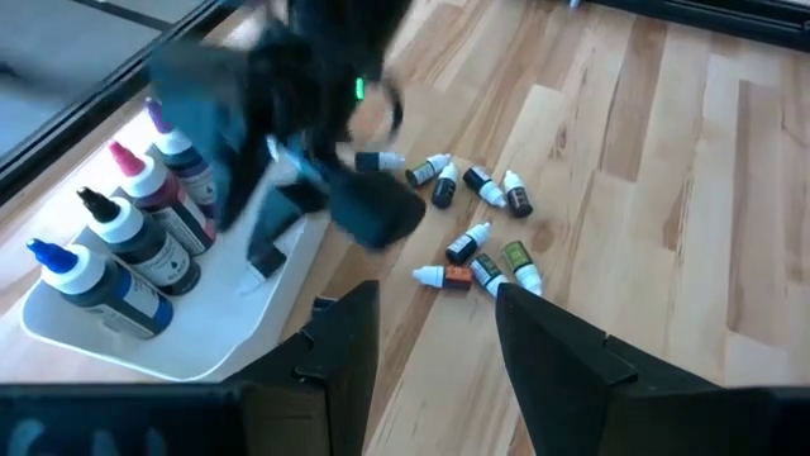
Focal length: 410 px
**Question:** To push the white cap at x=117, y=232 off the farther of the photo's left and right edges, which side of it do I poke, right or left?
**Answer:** left

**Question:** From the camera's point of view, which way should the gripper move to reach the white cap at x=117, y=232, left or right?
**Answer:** left

